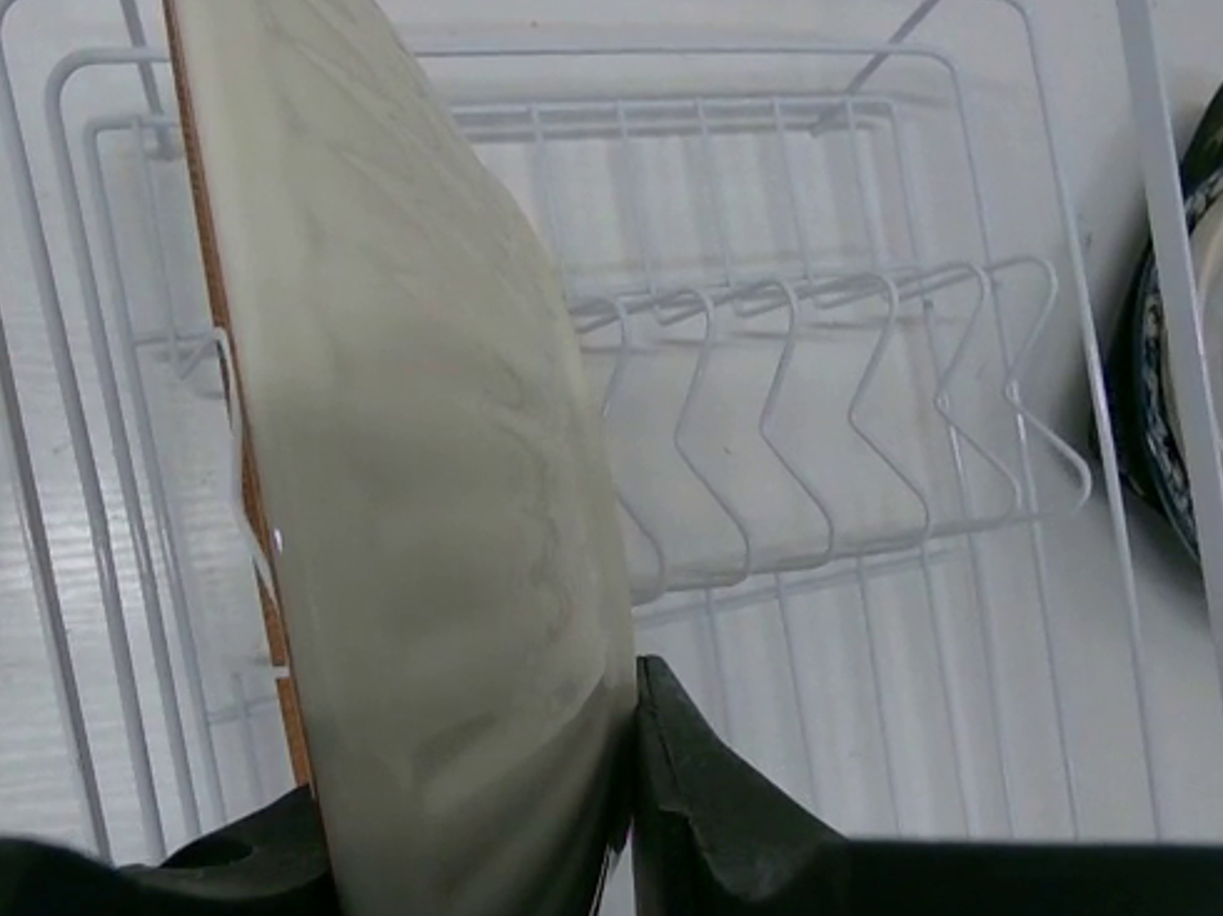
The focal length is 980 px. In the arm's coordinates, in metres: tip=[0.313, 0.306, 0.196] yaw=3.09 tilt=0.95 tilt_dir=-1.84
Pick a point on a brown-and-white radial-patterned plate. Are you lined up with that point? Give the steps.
Brown-and-white radial-patterned plate: at (487, 757)
Going straight down, the gripper lands at: (430, 633)
Error right in the picture ≈ -0.021 m (measured parallel to the ground, though from here the point appears right of the landing spot)
Error up in the picture ≈ -0.002 m
Picture right, in the arm's axes = (cos(yaw), sin(yaw)) = (cos(3.09), sin(3.09)) = (-0.999, 0.052)
Picture up, in the arm's axes = (-sin(yaw), cos(yaw)) = (-0.052, -0.999)
Move = error right × picture right + error up × picture up = -0.021 × (-0.999, 0.052) + (-0.002) × (-0.052, -0.999) = (0.021, 0.001) m
Goal = tip + move = (0.313, 0.306) + (0.021, 0.001) = (0.334, 0.307) m
Length of the move = √(0.021² + 0.001²) = 0.021 m
Lined up (within 0.02 m)? 0.021 ≥ 0.02, so no
